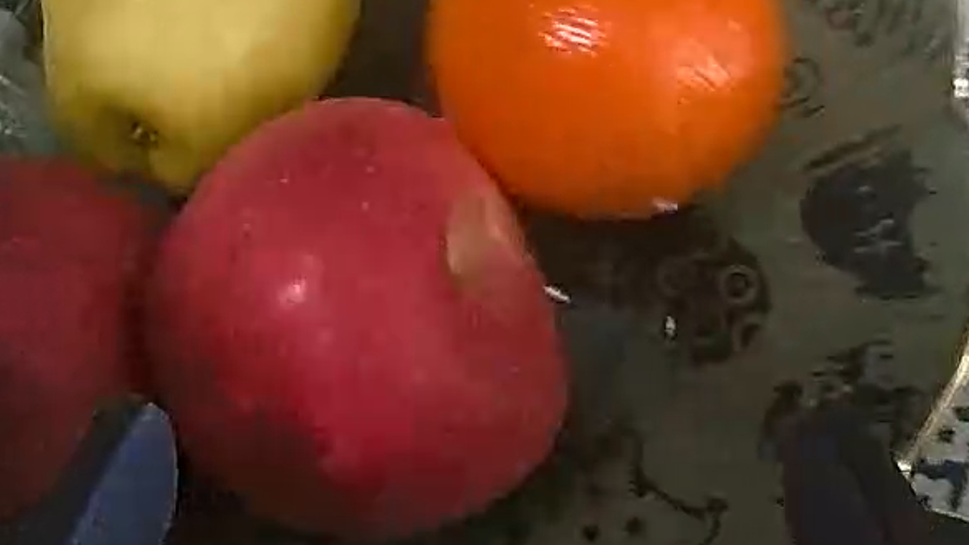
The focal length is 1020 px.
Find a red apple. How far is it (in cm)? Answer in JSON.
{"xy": [348, 322], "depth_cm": 14.4}
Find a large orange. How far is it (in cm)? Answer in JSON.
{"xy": [605, 30], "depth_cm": 17.0}
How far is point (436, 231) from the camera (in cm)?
15.3
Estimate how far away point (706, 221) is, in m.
0.21
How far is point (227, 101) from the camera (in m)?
0.19
